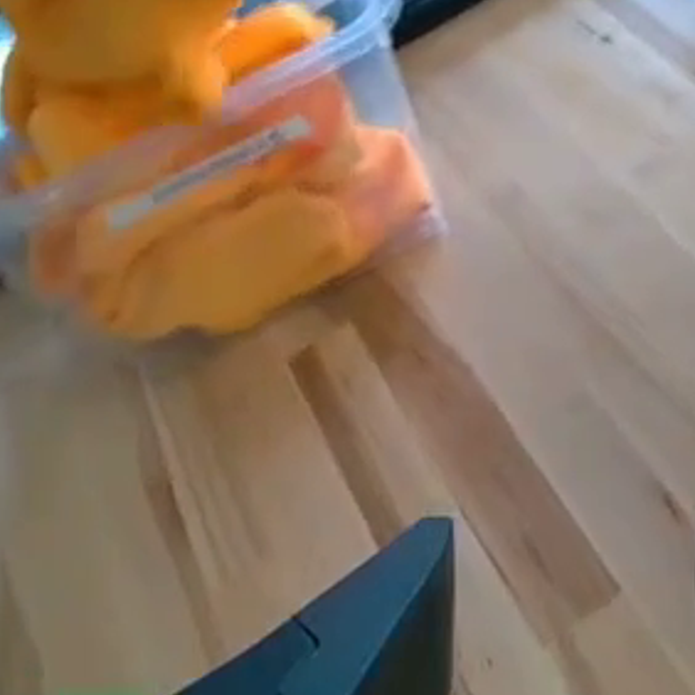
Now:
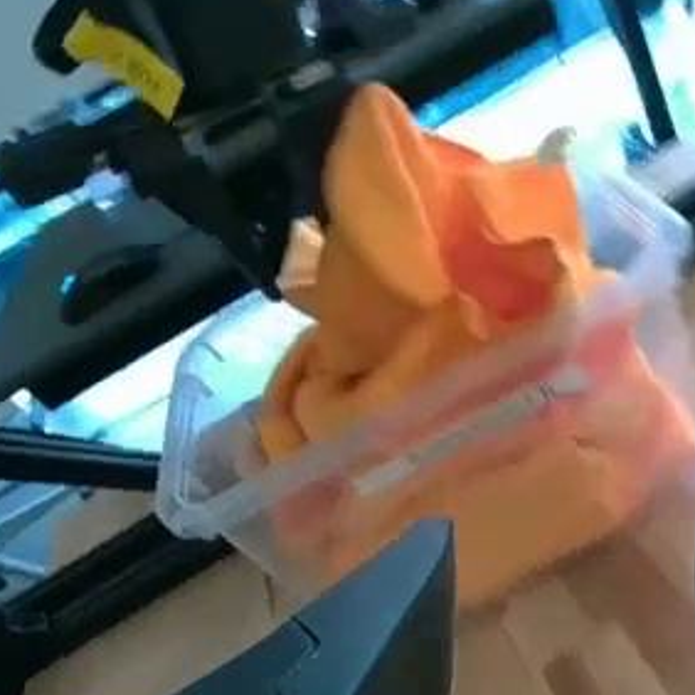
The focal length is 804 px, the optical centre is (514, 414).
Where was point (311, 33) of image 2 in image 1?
out of view
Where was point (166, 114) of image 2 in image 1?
out of view
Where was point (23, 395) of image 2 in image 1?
out of view
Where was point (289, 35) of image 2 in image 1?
out of view
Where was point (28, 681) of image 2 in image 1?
out of view
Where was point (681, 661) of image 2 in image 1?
[395, 351]
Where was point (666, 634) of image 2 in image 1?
[387, 331]
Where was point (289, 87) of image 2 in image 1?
out of view
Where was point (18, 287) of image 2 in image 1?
out of view
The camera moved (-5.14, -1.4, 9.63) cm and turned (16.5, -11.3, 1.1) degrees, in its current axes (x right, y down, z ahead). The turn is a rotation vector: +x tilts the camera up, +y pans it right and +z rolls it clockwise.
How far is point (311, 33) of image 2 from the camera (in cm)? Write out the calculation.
Same point in image 1: out of view, so can't triangulate
Estimated depth ≈ 34.2 cm
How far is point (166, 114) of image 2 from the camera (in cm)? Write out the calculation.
Same point in image 1: out of view, so can't triangulate
Estimated depth ≈ 31.7 cm
